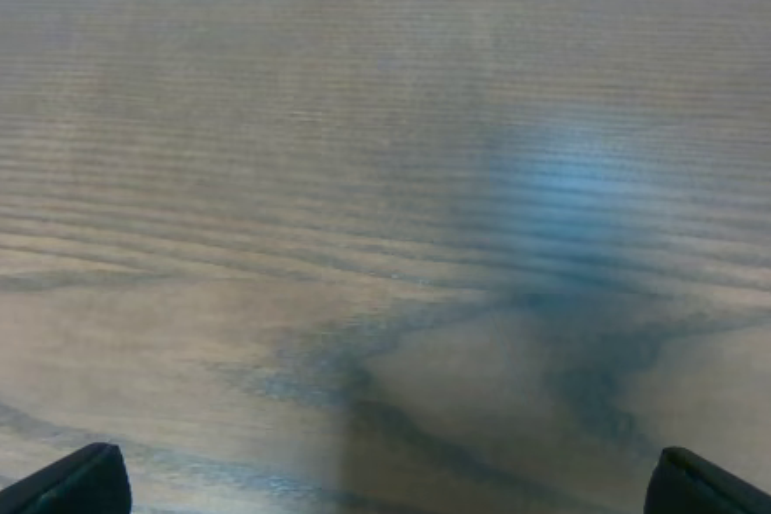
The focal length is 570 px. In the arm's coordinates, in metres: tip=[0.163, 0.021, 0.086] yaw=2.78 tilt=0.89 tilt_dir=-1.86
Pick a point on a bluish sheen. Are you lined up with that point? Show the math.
Bluish sheen: pixel (586, 203)
Going straight down, the gripper lands at: (401, 502)
Error right in the image: about 0.073 m
Error up in the image: about 0.108 m
Image right, in the arm's axes = (cos(yaw), sin(yaw)) = (cos(2.78), sin(2.78)) = (-0.935, 0.354)
Image up, in the arm's axes = (-sin(yaw), cos(yaw)) = (-0.354, -0.935)
Move = error right * image right + error up * image up = 0.073 * (-0.935, 0.354) + 0.108 * (-0.354, -0.935) = (-0.106, -0.075) m
New position = tip + move = (0.163, 0.021) + (-0.106, -0.075) = (0.057, -0.054) m
Distance to move = sqrt((-0.106)^2 + (-0.075)^2) = 0.130 m
Lined up (within 0.02 m)? 0.130 >= 0.02, so no
